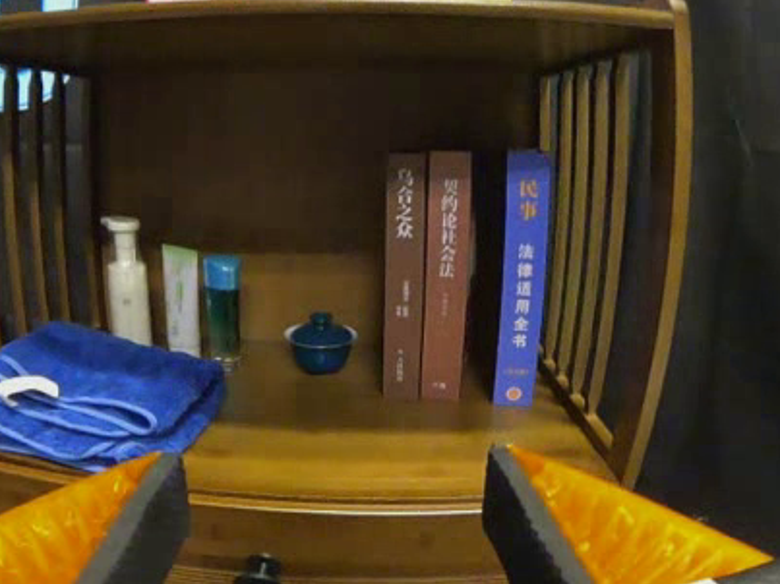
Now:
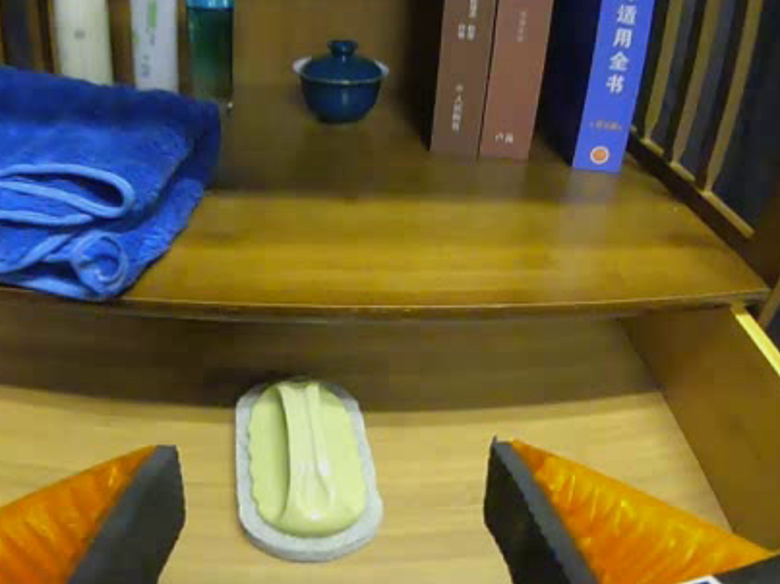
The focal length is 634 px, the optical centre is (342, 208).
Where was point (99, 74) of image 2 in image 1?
[140, 332]
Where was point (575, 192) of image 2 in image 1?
[486, 422]
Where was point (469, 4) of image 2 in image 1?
[403, 291]
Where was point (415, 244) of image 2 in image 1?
[347, 462]
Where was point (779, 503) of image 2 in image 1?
out of view
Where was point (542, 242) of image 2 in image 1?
[441, 461]
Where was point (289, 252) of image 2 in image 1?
[259, 465]
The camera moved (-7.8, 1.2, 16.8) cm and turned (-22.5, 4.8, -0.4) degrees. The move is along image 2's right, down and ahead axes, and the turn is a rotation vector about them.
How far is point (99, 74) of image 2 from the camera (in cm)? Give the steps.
Match in image 1: (140, 332)
Lens distortion: too large to triangulate
Depth by eye: about 47.1 cm
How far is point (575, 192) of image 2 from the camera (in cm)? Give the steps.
Match in image 1: (486, 422)
Lens distortion: too large to triangulate
Depth by eye: about 41.2 cm
